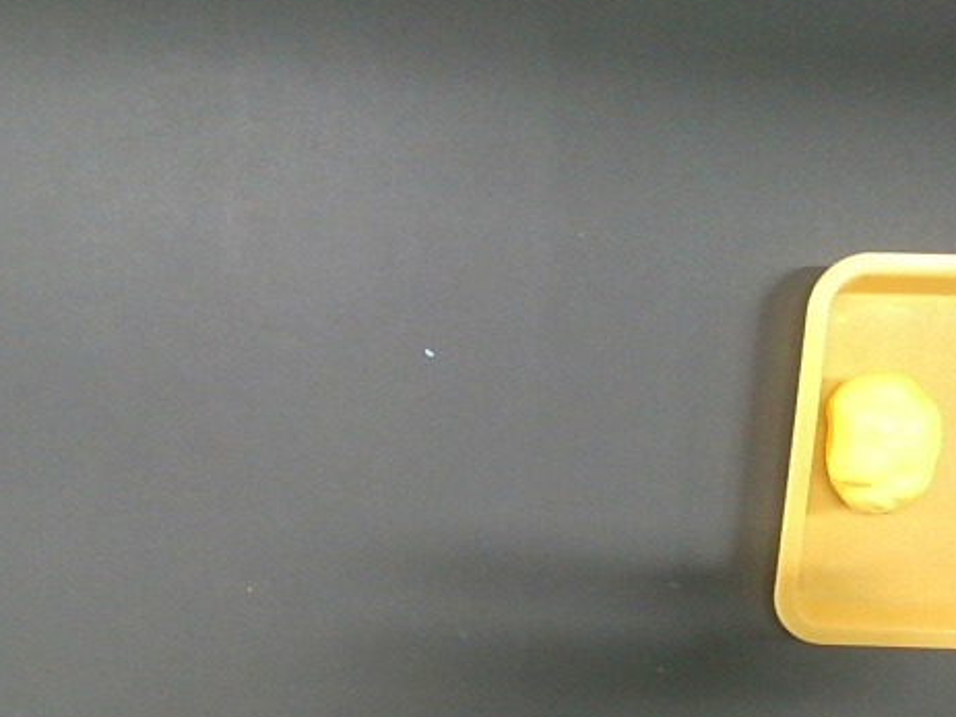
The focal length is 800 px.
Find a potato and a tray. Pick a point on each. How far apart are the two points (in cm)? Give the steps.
Potato: at (880, 445), depth ≈ 50.1 cm
Tray: at (938, 591), depth ≈ 55.5 cm
Difference in the image plane ≈ 12.6 cm
Depth difference = 55.5 - 50.1 = 5.4 cm
Total distance = √(difference in the image plane² + depth difference²) = √(12.6² + 5.4²) = 13.7 cm
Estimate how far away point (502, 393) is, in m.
0.55
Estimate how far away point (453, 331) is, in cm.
54.6
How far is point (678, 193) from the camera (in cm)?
52.6
